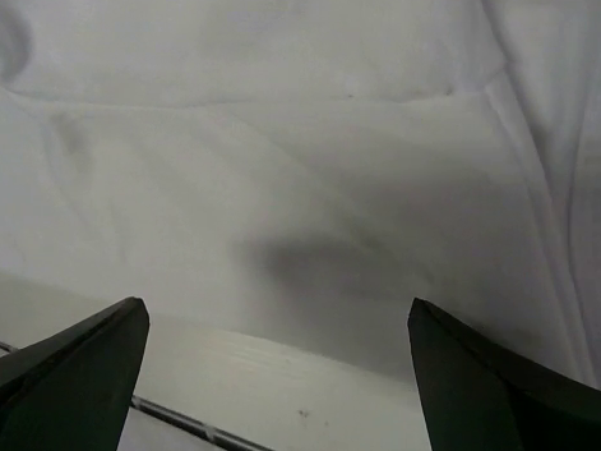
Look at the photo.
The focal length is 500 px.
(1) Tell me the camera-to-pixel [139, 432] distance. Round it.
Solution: Approximately 35 cm.
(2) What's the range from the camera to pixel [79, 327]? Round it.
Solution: Approximately 11 cm.
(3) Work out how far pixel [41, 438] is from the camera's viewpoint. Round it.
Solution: The camera is 9 cm from pixel [41, 438].
